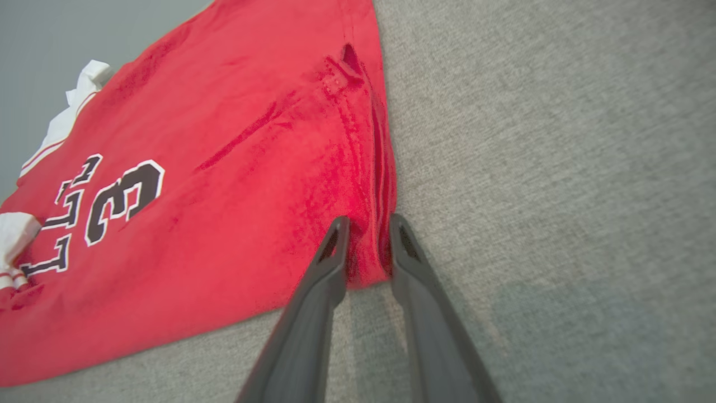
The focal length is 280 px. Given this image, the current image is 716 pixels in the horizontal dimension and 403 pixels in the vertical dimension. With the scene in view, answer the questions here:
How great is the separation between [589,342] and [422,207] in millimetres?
62

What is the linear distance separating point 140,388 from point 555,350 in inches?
7.17

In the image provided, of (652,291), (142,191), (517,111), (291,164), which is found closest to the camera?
(652,291)

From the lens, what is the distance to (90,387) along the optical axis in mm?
144

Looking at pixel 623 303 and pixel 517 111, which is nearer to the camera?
pixel 623 303

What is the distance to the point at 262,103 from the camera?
0.446ft

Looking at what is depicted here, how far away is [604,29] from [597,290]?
0.300ft

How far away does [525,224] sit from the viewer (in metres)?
0.088

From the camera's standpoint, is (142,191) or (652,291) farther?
(142,191)

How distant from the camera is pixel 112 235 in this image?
152 millimetres

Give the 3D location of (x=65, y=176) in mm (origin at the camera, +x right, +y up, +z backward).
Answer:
(-224, 19, -199)

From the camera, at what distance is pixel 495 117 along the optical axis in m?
0.100

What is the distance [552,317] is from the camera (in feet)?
0.261

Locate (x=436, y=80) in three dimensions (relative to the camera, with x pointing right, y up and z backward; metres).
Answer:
(0.033, 0.050, -0.113)

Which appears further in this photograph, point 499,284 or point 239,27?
point 239,27

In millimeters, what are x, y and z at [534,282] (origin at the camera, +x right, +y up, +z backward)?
(54, -25, -83)

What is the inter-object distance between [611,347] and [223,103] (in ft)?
0.614

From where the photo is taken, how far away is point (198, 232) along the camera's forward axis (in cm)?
13.0

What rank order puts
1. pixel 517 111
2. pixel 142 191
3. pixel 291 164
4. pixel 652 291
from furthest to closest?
1. pixel 142 191
2. pixel 291 164
3. pixel 517 111
4. pixel 652 291

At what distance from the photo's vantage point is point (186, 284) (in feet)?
0.411

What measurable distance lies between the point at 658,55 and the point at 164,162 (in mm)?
221

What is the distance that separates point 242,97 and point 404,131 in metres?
0.090

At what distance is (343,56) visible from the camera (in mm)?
126
